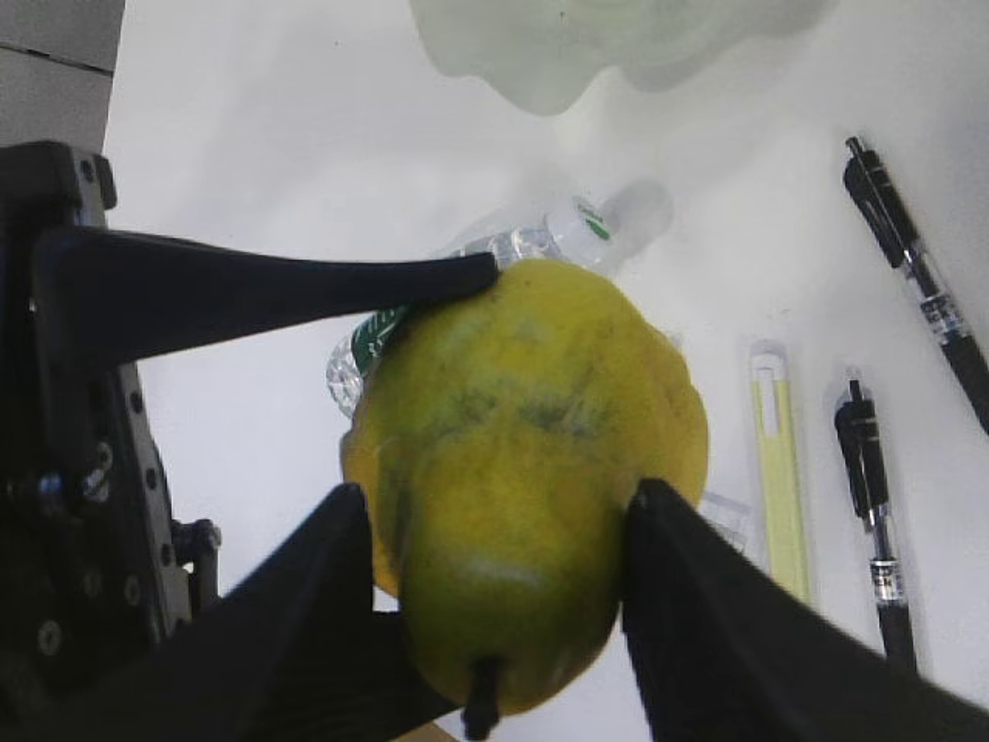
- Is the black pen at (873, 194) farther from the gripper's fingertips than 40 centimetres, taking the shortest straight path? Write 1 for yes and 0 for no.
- 0
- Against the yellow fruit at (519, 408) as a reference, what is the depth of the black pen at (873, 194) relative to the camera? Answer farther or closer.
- Farther
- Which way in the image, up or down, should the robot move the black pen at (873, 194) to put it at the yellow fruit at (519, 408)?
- Down
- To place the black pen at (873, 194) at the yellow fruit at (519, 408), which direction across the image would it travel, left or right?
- Left
